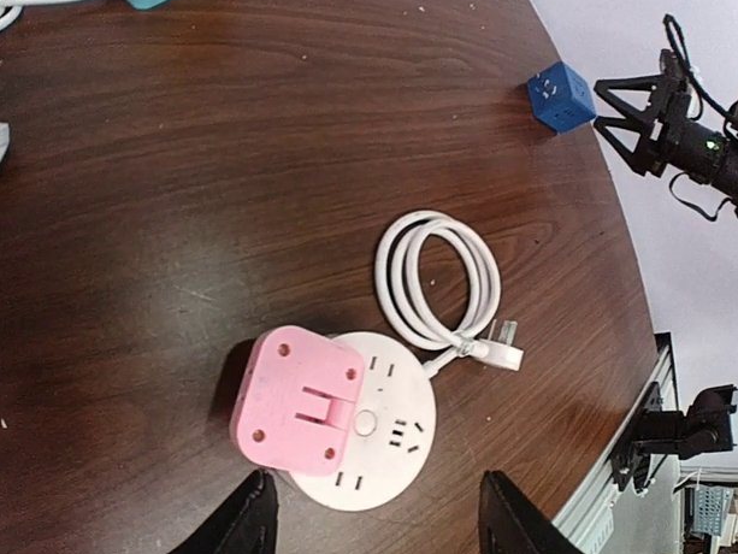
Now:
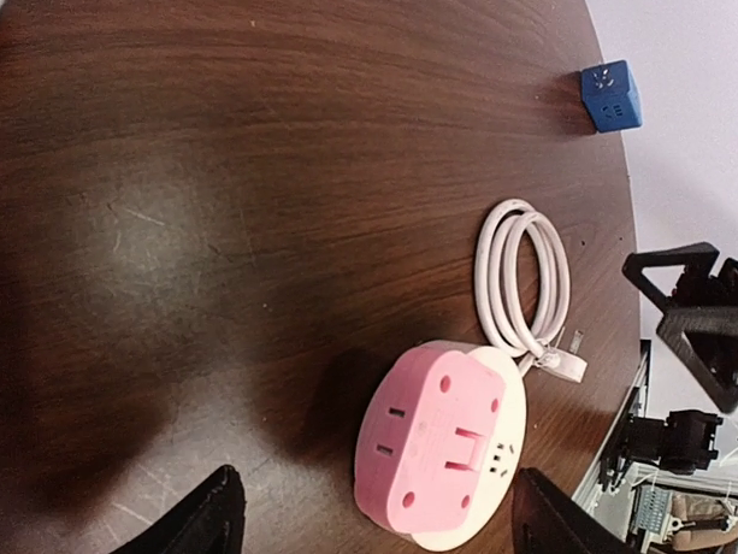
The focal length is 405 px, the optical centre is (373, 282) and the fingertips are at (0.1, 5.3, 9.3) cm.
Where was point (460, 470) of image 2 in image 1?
[316, 423]
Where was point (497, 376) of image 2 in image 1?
[352, 350]
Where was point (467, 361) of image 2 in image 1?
[308, 335]
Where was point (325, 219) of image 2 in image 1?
[219, 249]
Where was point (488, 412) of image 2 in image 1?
[342, 379]
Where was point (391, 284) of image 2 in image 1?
[283, 291]
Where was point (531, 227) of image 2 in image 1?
[445, 232]
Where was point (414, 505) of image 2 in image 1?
[266, 441]
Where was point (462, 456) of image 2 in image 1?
[316, 411]
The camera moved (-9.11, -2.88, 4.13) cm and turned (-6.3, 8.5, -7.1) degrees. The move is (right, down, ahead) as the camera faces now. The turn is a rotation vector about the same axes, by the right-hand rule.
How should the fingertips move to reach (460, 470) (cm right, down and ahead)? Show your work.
In image 1: (316, 423)
Lens distortion: noticeable, but triangulation still works here
Corrected for the turn = (316, 423) rotated by (6.3, -8.5, 7.1) degrees = (241, 367)
Parallax in x = 241 - 460 = -219 px
Pixels from centre = 241 - 373 = -132 px
Depth = (focal length * move right - pixels from centre * move ahead) / parallax = (405 * (-9.11) - (-132) * 4.13) / (-219) = (-3689.55 - (-545.16)) / (-219) = -3144.39 / (-219) = 14.4 cm
Right of the camera ~ 3.4 cm
Down from the camera ~ 7.4 cm
From the fingertips = (right, down, depth) - fingertips = (3.4, 7.4, 14.4) - (0.1, 5.3, 9.3) = (3.3, 2.1, 5.1) cm
Is that point where the fingertips would close? no
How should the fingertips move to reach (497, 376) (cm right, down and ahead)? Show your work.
In image 1: (352, 350)
Lens distortion: small
Corrected for the turn = (352, 350) rotated by (6.3, -8.5, 7.1) degrees = (286, 299)
Parallax in x = 286 - 497 = -211 px
Pixels from centre = 286 - 373 = -87 px
Depth = (focal length * move right - pixels from centre * move ahead) / parallax = (405 * (-9.11) - (-87) * 4.13) / (-211) = (-3689.55 - (-359.31)) / (-211) = -3330.24 / (-211) = 15.8 cm
Right of the camera ~ 5.1 cm
Down from the camera ~ 3.9 cm
From the fingertips = (right, down, depth) - fingertips = (5.1, 3.9, 15.8) - (0.1, 5.3, 9.3) = (5.0, -1.4, 6.5) cm
Is that point where the fingertips would close? no
